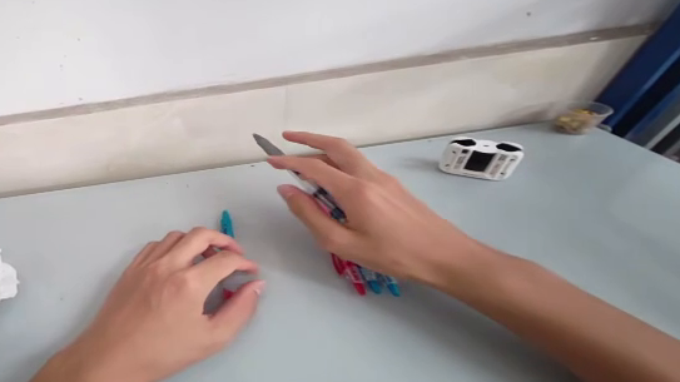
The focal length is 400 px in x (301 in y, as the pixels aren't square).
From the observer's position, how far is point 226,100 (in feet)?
1.40

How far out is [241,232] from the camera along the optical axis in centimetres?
41.7

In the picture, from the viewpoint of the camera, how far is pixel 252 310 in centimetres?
33.9

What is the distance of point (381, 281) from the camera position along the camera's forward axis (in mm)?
388

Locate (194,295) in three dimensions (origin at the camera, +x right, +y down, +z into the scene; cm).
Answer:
(-8.9, 9.7, 27.5)

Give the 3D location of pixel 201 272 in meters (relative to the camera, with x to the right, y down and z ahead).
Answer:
(-0.089, 0.080, 0.291)

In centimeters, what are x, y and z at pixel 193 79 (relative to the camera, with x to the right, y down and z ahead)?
(-13.0, -14.9, 39.0)

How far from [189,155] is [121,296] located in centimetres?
23.5

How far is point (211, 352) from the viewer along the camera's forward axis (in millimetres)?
292

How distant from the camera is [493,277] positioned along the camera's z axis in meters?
0.33

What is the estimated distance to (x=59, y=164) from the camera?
388mm

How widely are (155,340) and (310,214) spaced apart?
0.17 metres

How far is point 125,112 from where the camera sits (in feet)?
1.25

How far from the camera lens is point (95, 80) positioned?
341mm
